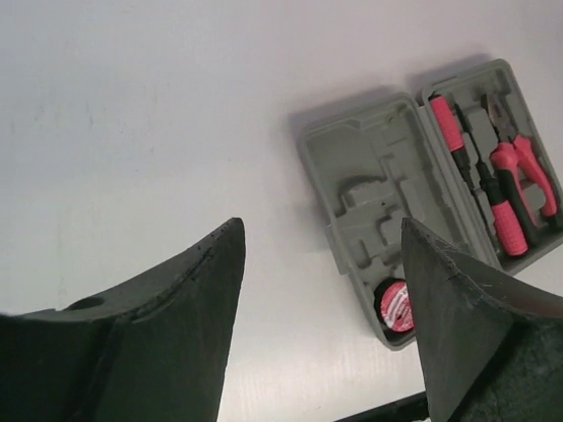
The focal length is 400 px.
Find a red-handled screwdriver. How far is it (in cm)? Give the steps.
Position in the image: (506, 224)
Edge pixels: (454, 104), (519, 254)
Size in the image = sqrt((519 - 454)^2 + (254 - 104)^2) = 163 px
True size: about 16.0 cm
Distance from the camera = focal length * true size / size in the image = 400 * 16.0 / 163 = 39.3 cm
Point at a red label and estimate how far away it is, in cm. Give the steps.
Position in the image: (396, 305)
Edge pixels: (391, 286), (400, 332)
Size in the image = sqrt((400 - 391)^2 + (332 - 286)^2) = 47 px
True size: about 3.9 cm
Distance from the camera = focal length * true size / size in the image = 400 * 3.9 / 47 = 33.2 cm
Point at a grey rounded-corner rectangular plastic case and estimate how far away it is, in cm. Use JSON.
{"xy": [378, 162], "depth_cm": 36.6}
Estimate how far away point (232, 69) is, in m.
0.34
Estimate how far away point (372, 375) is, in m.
0.34
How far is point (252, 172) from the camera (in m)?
0.33
